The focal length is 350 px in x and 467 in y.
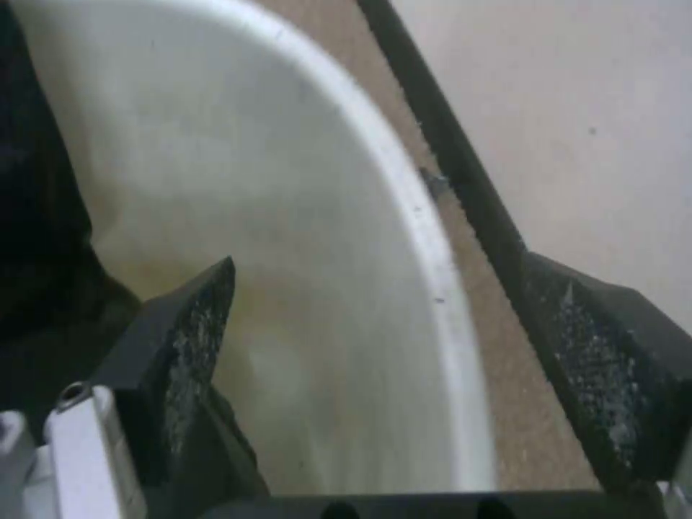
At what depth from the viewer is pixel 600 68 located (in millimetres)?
227

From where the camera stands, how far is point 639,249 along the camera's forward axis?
244 millimetres

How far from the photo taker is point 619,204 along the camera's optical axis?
246 millimetres

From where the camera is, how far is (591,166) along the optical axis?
0.840 ft

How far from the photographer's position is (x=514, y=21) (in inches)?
10.67

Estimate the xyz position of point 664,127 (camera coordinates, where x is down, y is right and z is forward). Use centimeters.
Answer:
(-5.9, 19.0, 20.8)

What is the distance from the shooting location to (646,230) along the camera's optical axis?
235mm

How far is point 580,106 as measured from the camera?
24.8 centimetres

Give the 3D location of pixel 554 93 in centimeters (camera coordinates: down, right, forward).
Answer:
(-9.3, 15.6, 26.2)

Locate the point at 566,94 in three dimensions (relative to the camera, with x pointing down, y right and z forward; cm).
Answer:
(-9.0, 16.0, 25.3)

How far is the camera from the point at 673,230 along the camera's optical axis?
222 millimetres

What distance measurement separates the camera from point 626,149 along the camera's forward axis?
0.756 feet
